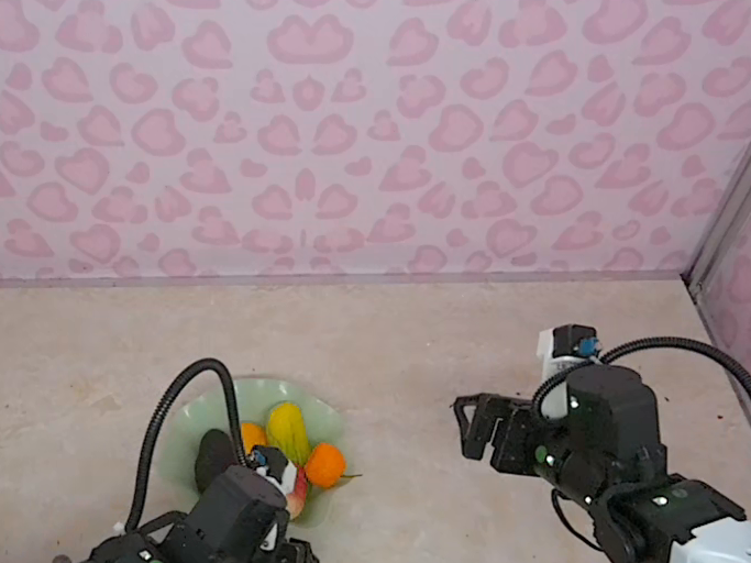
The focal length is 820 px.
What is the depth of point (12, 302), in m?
1.221
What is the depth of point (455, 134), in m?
1.088
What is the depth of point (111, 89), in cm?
103.4
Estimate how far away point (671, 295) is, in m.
1.225
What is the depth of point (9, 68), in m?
1.005
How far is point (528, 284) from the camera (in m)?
1.237
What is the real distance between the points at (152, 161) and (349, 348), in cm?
37.3
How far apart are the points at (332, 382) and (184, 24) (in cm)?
49.0
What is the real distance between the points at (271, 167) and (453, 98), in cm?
25.4
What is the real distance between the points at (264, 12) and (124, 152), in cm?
26.8
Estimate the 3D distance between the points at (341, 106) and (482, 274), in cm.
37.6
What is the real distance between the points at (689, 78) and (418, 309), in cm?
45.0
